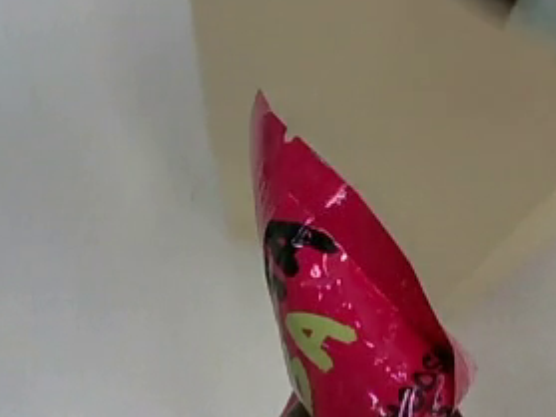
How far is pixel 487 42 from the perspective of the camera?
0.556 ft

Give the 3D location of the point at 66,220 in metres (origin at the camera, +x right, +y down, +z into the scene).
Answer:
(-0.102, 0.007, 0.411)

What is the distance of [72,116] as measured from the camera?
0.430 m

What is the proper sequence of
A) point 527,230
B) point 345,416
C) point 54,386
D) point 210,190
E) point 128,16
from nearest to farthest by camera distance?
point 345,416 → point 527,230 → point 54,386 → point 210,190 → point 128,16

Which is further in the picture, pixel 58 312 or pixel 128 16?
pixel 128 16

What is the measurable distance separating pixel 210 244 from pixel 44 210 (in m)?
0.082

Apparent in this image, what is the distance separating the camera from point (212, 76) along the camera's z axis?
275 millimetres

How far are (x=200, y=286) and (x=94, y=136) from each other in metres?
0.095

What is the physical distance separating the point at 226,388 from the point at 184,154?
0.122m

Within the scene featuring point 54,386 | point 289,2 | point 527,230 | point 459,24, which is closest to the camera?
point 459,24

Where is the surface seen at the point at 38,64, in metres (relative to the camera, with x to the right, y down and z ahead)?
(-0.120, -0.071, 0.440)

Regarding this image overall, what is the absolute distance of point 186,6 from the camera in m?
0.449

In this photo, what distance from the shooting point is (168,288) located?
398mm

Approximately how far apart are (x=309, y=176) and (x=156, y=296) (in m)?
0.282

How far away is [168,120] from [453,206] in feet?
0.717

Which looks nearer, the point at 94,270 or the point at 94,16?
the point at 94,270

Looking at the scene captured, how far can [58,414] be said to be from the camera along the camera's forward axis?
0.379m

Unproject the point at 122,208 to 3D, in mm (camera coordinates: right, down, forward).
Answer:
(-76, 1, 412)

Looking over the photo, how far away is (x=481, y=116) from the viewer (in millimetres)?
195

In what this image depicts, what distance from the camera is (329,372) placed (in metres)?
0.117

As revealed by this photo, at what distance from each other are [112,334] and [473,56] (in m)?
0.265

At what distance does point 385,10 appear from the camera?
0.183 m
